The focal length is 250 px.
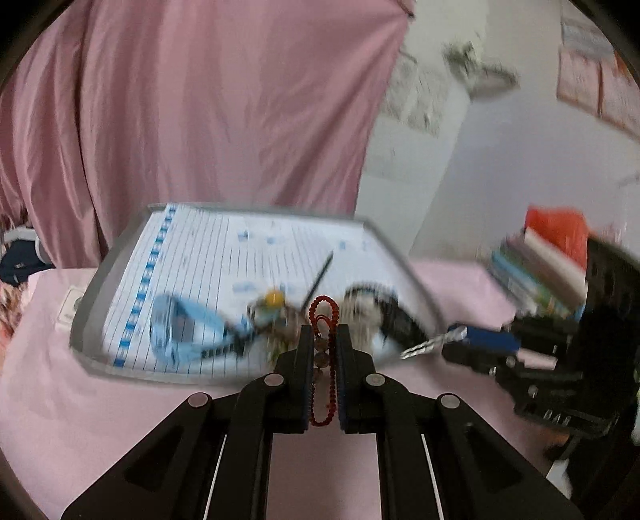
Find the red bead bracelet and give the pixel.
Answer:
(325, 316)

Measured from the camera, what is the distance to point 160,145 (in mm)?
538

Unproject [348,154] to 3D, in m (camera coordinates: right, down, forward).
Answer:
(0.087, -0.377, 0.740)

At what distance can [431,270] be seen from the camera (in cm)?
37.9

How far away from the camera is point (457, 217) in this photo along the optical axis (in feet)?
3.182

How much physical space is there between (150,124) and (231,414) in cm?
77.9

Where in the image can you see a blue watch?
[180, 328]

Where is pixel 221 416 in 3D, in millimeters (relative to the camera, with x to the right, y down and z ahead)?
(-32, 47, 64)

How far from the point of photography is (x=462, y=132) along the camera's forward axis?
862 mm

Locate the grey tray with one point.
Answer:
(90,316)

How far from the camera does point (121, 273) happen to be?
199mm

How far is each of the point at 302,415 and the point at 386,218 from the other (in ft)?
3.532

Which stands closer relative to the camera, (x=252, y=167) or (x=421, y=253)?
(x=252, y=167)

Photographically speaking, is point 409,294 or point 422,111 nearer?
point 409,294

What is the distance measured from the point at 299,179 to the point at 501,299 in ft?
2.149

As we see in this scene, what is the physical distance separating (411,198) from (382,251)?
809 millimetres

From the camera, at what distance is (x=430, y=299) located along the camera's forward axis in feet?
0.874

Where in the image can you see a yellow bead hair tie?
[275,298]

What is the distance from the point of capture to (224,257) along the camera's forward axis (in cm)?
27.3

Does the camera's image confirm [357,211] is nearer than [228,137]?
No

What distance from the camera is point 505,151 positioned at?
0.687 m
